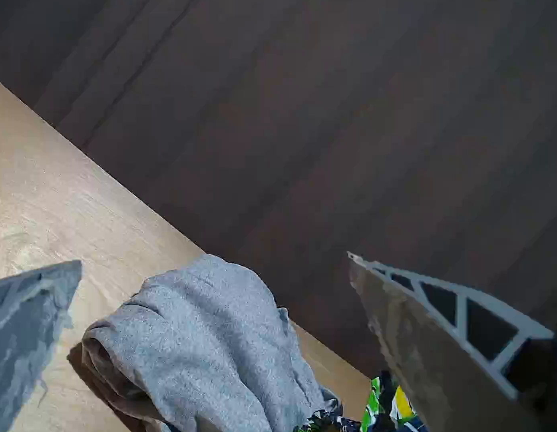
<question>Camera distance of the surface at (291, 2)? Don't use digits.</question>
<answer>Eighty-two centimetres.</answer>
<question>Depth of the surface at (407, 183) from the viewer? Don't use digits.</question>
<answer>Ninety-eight centimetres.</answer>
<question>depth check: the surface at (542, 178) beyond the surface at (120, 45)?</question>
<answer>Yes.</answer>
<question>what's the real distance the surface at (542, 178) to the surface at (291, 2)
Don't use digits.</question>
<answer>Seventy-six centimetres.</answer>
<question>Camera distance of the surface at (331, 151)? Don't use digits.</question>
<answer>Ninety-five centimetres.</answer>
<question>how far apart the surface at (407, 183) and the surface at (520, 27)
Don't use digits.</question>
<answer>Forty-six centimetres.</answer>
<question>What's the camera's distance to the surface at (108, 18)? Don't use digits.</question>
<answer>Seventy-nine centimetres.</answer>
